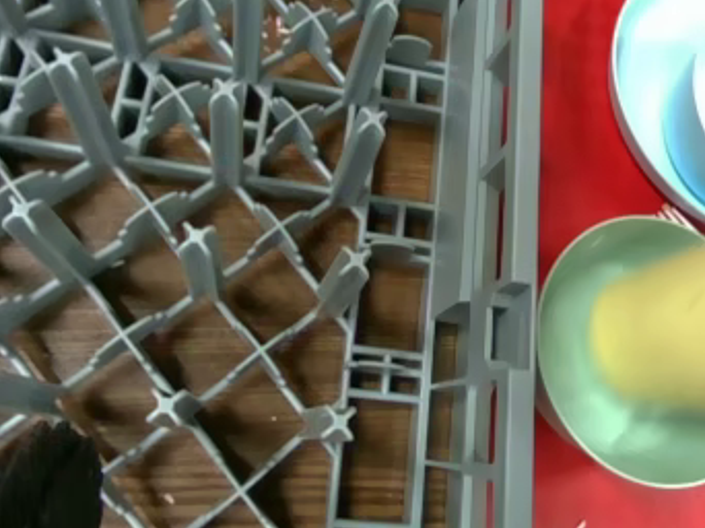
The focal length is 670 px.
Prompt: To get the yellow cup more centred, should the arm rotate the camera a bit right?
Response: yes

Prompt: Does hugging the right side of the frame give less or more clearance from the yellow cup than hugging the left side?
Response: less

